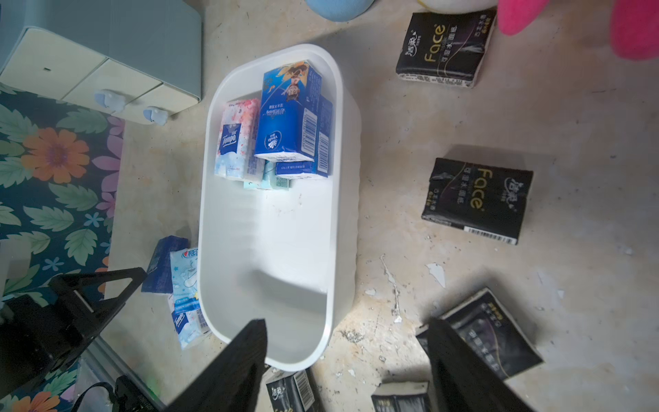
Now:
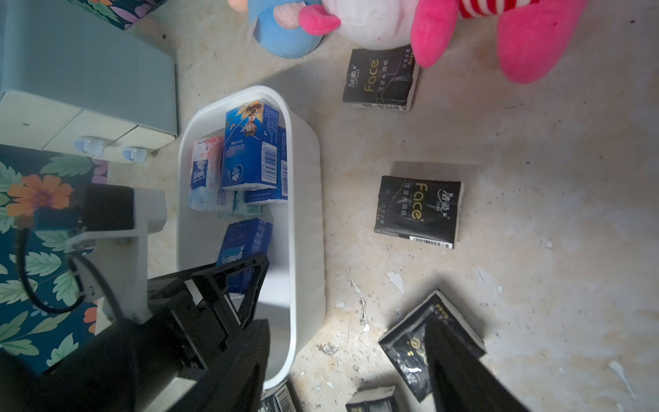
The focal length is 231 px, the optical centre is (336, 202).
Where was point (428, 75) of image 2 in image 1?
[499, 47]
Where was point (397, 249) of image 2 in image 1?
[441, 240]
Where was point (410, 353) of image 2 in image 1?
hidden
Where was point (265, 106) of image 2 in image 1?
[310, 69]
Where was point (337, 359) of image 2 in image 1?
[361, 347]
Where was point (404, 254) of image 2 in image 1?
[449, 246]
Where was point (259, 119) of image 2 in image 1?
[303, 83]
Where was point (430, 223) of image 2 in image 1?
[492, 214]
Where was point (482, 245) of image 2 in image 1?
[545, 244]
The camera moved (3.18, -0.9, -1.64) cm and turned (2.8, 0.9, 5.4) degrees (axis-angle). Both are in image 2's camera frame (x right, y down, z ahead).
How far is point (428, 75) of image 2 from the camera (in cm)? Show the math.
In image 1: (499, 47)
Lens distortion: small, but non-square pixels can throw off triangulation
Depth by eye ≈ 20.0 cm
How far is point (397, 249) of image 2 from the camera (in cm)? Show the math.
In image 1: (441, 240)
Lens distortion: small
With the camera's turn undone = (441, 240) rotated by (-2.8, -0.9, -5.4) degrees = (441, 241)
Shift in x = 441 − 397 = 44 px
Pixels from centre = 441 − 336 = 105 px
Depth = (focal length × move right − pixels from centre × move ahead) ÷ shift = (231 × 3.18 − 105 × (-1.64)) ÷ 44 = (734.58 − (-172.2)) ÷ 44 = 906.78 ÷ 44 = 20.6 cm
